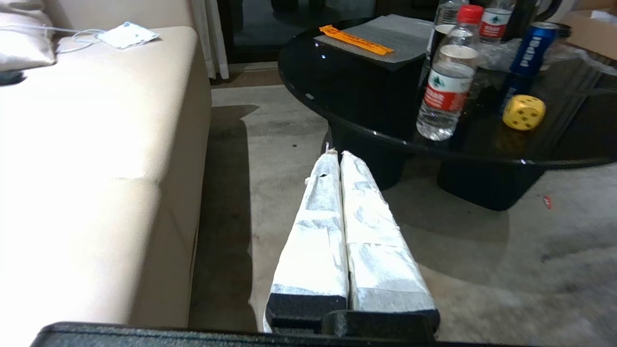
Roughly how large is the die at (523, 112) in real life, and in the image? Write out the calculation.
True size: about 6.4 cm
Edges: (515, 128), (532, 96)
Size in the image = sqrt((532 - 515)^2 + (128 - 96)^2) = 36 px
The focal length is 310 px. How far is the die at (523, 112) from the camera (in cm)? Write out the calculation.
Distance from the camera = focal length * true size / size in the image = 310 * 6.4 / 36 = 55.1 cm
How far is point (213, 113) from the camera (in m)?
1.50
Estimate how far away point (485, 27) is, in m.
0.83
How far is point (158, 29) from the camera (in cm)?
102.4
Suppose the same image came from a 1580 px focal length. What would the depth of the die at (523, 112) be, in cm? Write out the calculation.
Distance from the camera = focal length * true size / size in the image = 1580 * 6.4 / 36 = 280.9 cm
